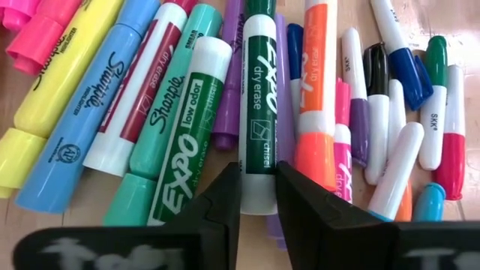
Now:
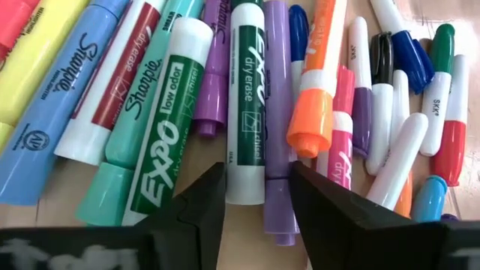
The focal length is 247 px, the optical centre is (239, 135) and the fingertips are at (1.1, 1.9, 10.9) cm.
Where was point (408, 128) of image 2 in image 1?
[404, 137]
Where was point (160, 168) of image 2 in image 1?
[180, 179]
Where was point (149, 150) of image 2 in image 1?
[170, 162]
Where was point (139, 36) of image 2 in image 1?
[162, 54]
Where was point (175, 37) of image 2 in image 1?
[197, 56]
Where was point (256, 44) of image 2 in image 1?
[266, 53]
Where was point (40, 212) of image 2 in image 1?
[65, 220]
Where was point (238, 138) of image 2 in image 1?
[246, 146]
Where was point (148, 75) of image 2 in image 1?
[172, 91]
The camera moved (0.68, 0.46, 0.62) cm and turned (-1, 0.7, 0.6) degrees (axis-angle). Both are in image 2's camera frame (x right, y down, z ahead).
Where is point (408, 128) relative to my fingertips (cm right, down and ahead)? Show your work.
Match in image 1: (404, 137)
Lens distortion: small
With the camera's turn undone = (404, 137) rotated by (1, -0.7, -0.6) degrees = (400, 131)
Shift in x = 400 - 408 = -8 px, too small to triangulate
Estimated depth ≈ 12.0 cm
Right of the camera = (x - centre x) × depth / focal length = (408 - 239) × 12.0 / 247 = 8.2 cm
Down from the camera = (y - centre y) × depth / focal length = (128 - 135) × 12.0 / 247 = -0.3 cm
From the fingertips = (right, down, depth) - fingertips = (8.2, -0.3, 12.0) - (1.1, 1.9, 10.9) = (7.1, -2.2, 1.1) cm
If I closed now, would that point be between the fingertips? no
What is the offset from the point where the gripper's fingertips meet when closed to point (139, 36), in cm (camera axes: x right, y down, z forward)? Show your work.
Match in image 1: (162, 54)
Lens distortion: small, but there's too little parallax to triangulate reliably
Estimated depth ≈ 11.9 cm
Right of the camera = (x - centre x) × depth / focal length = (139 - 239) × 11.9 / 247 = -4.8 cm
Down from the camera = (y - centre y) × depth / focal length = (36 - 135) × 11.9 / 247 = -4.8 cm
From the fingertips = (right, down, depth) - fingertips = (-4.8, -4.8, 11.9) - (1.1, 1.9, 10.9) = (-5.9, -6.7, 1.0) cm
If I closed now, would that point be between the fingertips? no
